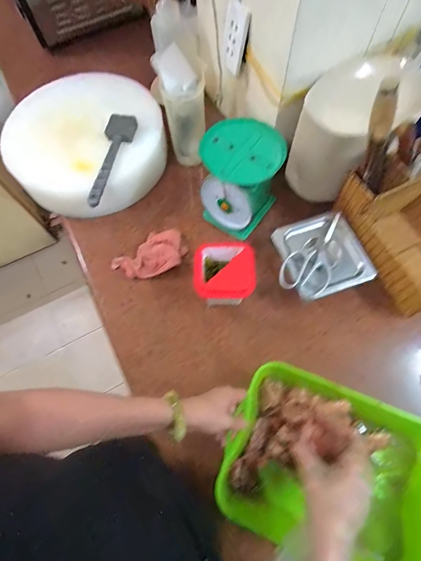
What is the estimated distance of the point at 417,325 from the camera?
0.65m

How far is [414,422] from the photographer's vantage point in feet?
1.69

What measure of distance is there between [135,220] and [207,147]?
0.27 metres

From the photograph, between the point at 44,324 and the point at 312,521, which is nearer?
the point at 312,521

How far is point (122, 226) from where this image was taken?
2.523 feet

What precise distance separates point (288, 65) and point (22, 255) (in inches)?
59.54

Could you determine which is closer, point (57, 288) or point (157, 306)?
point (157, 306)

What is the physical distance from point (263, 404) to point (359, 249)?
0.38 m

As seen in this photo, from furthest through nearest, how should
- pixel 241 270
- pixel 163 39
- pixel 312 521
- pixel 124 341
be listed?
pixel 163 39, pixel 124 341, pixel 241 270, pixel 312 521

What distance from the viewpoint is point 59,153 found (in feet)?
2.69

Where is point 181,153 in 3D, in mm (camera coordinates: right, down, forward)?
(-73, -318, 782)

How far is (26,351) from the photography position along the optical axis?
146.0 cm

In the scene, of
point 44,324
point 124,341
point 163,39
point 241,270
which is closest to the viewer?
point 241,270

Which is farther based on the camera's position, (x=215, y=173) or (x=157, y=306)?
(x=157, y=306)

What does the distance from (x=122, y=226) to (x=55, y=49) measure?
66.0 centimetres

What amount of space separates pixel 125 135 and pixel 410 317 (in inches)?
29.59

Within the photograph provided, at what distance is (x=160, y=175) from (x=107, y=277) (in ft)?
0.96

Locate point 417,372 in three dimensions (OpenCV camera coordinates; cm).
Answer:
(42.3, 18.9, 63.8)

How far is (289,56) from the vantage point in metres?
0.55

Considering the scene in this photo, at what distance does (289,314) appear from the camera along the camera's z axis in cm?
67.7

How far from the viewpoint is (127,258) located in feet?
2.35

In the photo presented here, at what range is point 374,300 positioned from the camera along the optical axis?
67.4 centimetres

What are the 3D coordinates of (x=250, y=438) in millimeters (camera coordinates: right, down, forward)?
(72, 286, 563)
